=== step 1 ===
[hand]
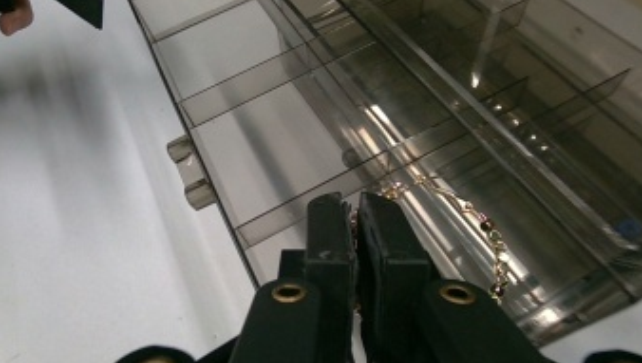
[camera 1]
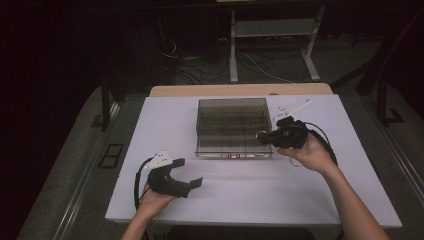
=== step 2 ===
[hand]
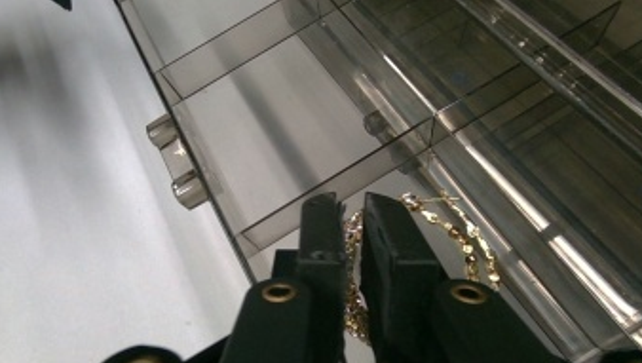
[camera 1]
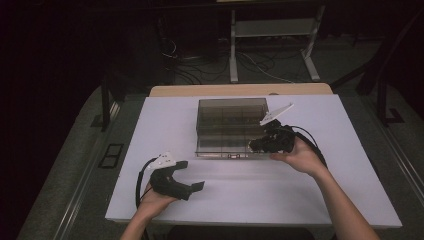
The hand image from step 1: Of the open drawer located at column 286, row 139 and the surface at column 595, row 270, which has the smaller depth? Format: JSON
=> {"result": "surface at column 595, row 270"}
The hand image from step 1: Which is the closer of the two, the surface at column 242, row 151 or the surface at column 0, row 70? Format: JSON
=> {"result": "surface at column 242, row 151"}
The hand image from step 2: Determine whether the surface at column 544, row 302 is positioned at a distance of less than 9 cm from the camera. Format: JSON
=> {"result": false}
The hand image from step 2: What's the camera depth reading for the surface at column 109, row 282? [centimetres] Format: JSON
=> {"result_cm": 20.2}
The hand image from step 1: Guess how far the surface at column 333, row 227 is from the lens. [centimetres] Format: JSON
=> {"result_cm": 8.7}
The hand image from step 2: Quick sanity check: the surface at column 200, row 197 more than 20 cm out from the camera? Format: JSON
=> {"result": false}
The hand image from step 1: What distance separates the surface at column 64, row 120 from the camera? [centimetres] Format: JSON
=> {"result_cm": 30.1}
